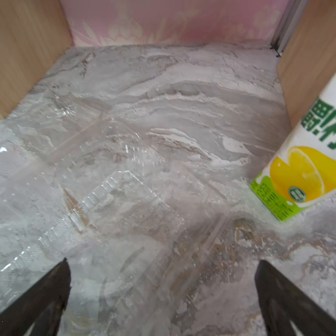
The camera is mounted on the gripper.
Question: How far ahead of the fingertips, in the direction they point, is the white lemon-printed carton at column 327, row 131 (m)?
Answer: approx. 0.050 m

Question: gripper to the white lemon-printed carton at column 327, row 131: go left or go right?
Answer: right

